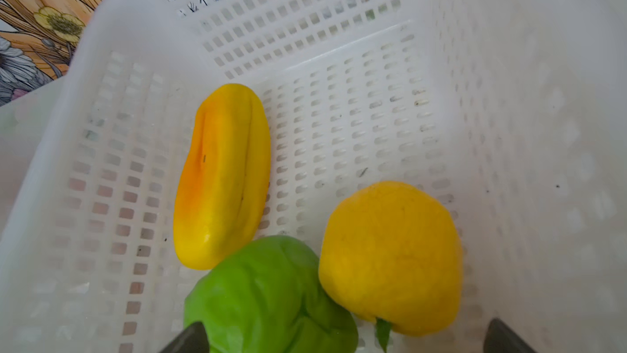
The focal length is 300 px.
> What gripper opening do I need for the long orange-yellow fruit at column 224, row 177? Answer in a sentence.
The long orange-yellow fruit at column 224, row 177 has a width of 5.8 centimetres.
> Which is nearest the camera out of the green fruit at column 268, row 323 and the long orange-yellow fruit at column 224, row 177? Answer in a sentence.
Between the long orange-yellow fruit at column 224, row 177 and the green fruit at column 268, row 323, the nearer to the camera turns out to be the green fruit.
